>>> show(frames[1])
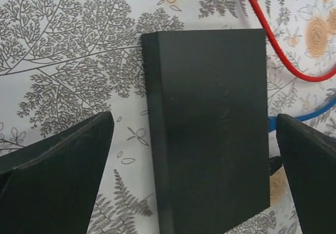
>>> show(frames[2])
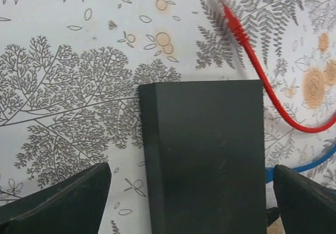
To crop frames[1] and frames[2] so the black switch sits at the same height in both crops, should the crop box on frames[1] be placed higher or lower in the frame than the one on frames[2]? higher
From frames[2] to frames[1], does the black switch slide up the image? yes
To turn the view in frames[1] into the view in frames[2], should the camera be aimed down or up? up
